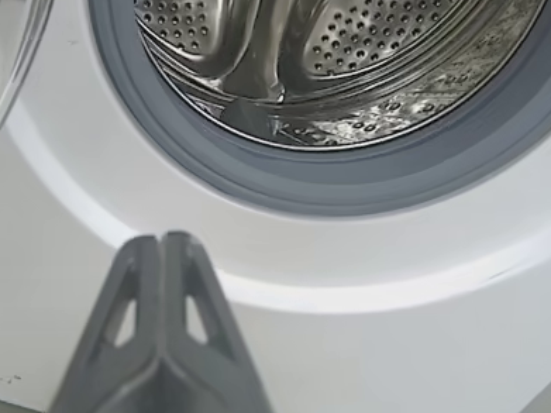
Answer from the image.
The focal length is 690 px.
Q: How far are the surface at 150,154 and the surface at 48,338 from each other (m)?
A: Just about 0.197 m.
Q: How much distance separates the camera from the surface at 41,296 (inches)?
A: It's roughly 21.4 in from the lens.
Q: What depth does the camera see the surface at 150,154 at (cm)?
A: It's 49.9 cm away.
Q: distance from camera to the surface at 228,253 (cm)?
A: About 54.6 cm.
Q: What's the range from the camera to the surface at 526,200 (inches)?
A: Somewhere near 21.2 in.
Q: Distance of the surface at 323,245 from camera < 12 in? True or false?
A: false
